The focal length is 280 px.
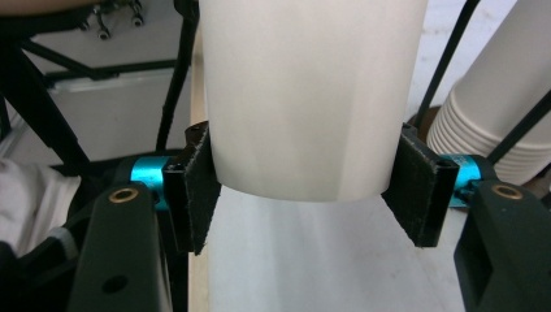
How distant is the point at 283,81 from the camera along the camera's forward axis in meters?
0.055

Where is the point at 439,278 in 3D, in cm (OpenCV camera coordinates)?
(10.5, 7.8, 17.8)

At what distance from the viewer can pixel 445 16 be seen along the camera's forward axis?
376 mm

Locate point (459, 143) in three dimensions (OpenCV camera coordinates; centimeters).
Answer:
(12.5, -0.8, 19.1)

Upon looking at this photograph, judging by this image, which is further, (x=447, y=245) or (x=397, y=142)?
(x=447, y=245)

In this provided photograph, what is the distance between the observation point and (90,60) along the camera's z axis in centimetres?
153.5

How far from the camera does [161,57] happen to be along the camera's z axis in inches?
58.51

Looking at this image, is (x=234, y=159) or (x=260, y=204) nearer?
(x=234, y=159)

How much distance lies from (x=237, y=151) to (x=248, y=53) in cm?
2.1

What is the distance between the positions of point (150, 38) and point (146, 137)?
0.807 meters

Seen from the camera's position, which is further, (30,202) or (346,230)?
(30,202)

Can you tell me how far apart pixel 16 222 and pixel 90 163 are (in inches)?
6.06

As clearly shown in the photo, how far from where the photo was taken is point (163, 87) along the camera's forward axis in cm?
132.7

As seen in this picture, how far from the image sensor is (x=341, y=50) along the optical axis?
0.053 metres

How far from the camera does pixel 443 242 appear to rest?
192 mm

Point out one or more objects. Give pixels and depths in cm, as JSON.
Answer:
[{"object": "paper cup", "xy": [306, 98], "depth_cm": 5.6}]

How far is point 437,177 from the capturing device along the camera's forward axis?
0.061m

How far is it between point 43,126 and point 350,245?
41.1cm
